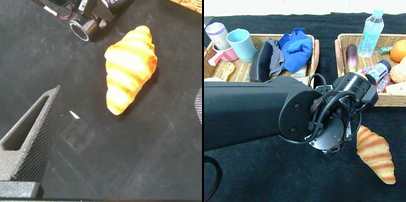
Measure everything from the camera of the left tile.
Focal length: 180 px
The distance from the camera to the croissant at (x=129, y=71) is 269 mm.
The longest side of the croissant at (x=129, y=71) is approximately 117 mm.
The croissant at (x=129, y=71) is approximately 77 mm in width.
